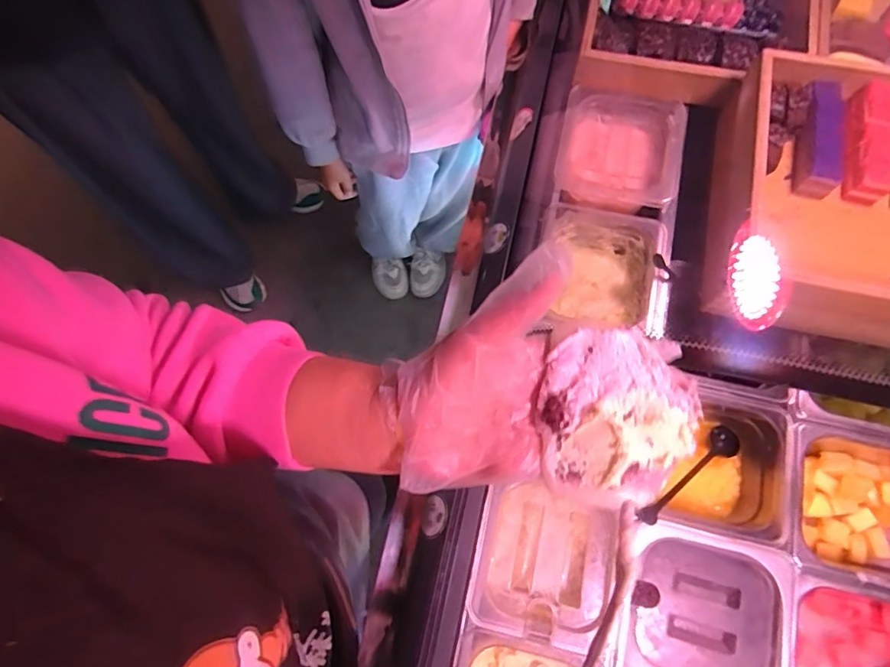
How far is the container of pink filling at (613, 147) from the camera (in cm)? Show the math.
Edge pixels: (560, 141), (682, 160)
True size parallel to the image plane: about 18.0 cm
Size in pixels = sqrt((682 - 560)^2 + (160 - 141)^2) = 123 px
Focal length: about 510 px
Distance = focal length * true size / size in pixels = 510 * 18.0 / 123 = 74.6 cm
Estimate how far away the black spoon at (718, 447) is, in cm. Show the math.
Edge pixels: (643, 522), (733, 432)
True size parallel to the image plane: about 15.3 cm
Size in pixels = sqrt((733 - 643)^2 + (522 - 432)^2) = 127 px
Distance = focal length * true size / size in pixels = 510 * 15.3 / 127 = 61.4 cm
